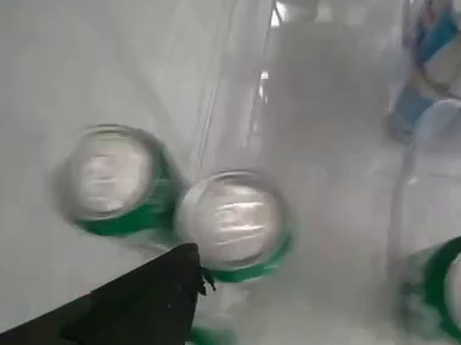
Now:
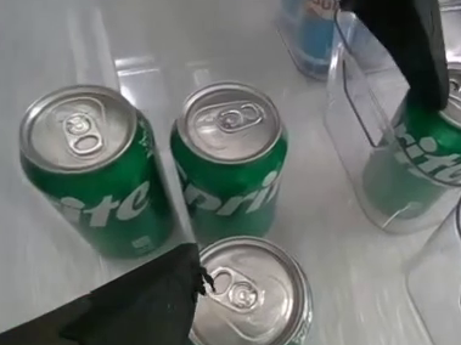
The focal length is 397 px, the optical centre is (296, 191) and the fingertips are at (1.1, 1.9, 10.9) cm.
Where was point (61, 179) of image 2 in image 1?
[100, 223]
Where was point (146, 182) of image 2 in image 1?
[160, 228]
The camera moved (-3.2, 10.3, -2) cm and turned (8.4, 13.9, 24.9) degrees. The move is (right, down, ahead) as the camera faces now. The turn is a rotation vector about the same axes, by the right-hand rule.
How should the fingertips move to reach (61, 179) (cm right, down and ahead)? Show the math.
Same point in image 1: (100, 223)
Lens distortion: small
Corrected for the turn = (100, 223) rotated by (-8.4, -13.9, -24.9) degrees = (7, 413)
Shift in y = 413 - 179 = 234 px
Pixels from centre = 413 - 191 = 222 px
Depth = (focal length * move down - pixels from centre * move ahead) / shift = (397 * 10.3 - 222 * (-2)) / 234 = (4089.1 - (-444)) / 234 = 4533.1 / 234 = 19.4 cm
Right of the camera = (x - centre x) * depth / focal length = (61 - 296) * 19.4 / 397 = -11.5 cm
Down from the camera = (y - centre y) * depth / focal length = (179 - 191) * 19.4 / 397 = -0.6 cm
Offset = (right, down, depth) - fingertips = (-11.5, -0.6, 19.4) - (1.1, 1.9, 10.9) = (-12.6, -2.5, 8.5) cm
Between the fingers? no
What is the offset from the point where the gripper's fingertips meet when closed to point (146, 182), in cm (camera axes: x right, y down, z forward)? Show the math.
Same point in image 1: (160, 228)
Lens distortion: small
Corrected for the turn = (160, 228) rotated by (-8.4, -13.9, -24.9) degrees = (84, 380)
Shift in y = 380 - 182 = 198 px
Pixels from centre = 380 - 191 = 189 px
Depth = (focal length * move down - pixels from centre * move ahead) / shift = (397 * 10.3 - 189 * (-2)) / 198 = (4089.1 - (-378)) / 198 = 4467.1 / 198 = 22.6 cm
Right of the camera = (x - centre x) * depth / focal length = (146 - 296) * 22.6 / 397 = -8.5 cm
Down from the camera = (y - centre y) * depth / focal length = (182 - 191) * 22.6 / 397 = -0.5 cm
Offset = (right, down, depth) - fingertips = (-8.5, -0.5, 22.6) - (1.1, 1.9, 10.9) = (-9.6, -2.4, 11.7) cm
Between the fingers? no
